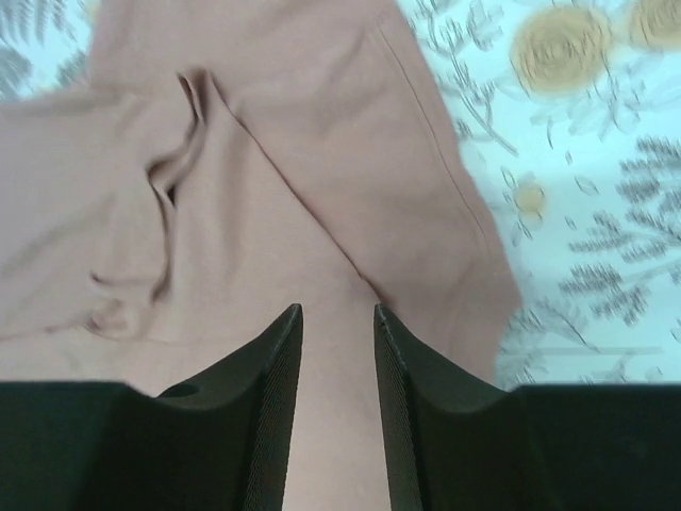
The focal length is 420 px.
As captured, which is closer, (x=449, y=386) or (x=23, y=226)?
(x=449, y=386)

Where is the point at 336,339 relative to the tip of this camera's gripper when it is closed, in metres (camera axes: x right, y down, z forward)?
(-0.001, 0.027, 0.094)

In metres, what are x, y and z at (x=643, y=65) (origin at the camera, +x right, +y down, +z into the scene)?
(0.127, -0.082, 0.173)

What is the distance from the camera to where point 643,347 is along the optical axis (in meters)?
0.185

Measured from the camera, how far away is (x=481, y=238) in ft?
0.675

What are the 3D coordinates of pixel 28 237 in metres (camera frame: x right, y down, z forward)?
(-0.256, -0.018, 0.339)

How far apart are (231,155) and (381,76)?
10.2cm

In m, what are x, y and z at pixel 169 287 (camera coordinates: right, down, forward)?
(-0.117, 0.019, 0.286)

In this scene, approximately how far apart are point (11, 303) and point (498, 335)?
0.395 m

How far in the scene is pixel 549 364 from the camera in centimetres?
20.1

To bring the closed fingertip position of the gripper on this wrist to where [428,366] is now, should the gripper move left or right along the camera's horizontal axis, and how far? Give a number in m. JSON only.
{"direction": "right", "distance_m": 0.020}

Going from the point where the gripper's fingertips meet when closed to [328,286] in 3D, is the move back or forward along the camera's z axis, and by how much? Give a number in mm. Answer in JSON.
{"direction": "forward", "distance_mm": 92}

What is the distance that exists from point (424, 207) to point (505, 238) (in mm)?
43

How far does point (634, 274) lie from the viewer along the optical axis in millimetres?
183

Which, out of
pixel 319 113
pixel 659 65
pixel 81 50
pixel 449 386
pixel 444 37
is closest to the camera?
pixel 449 386

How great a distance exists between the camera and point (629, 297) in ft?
0.607

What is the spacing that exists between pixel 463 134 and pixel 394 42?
6.0 centimetres

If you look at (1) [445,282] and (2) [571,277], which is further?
(1) [445,282]

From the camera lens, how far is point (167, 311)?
0.949ft

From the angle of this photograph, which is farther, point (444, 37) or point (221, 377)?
point (444, 37)

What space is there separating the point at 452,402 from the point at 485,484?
2.4cm

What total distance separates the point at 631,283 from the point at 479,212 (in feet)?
0.240

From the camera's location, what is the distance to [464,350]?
21.6 centimetres

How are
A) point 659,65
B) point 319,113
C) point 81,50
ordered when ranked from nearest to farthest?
point 659,65 → point 319,113 → point 81,50

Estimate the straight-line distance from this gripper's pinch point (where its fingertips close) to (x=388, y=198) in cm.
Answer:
9.3

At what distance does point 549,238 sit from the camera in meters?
0.195

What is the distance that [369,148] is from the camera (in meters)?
0.222
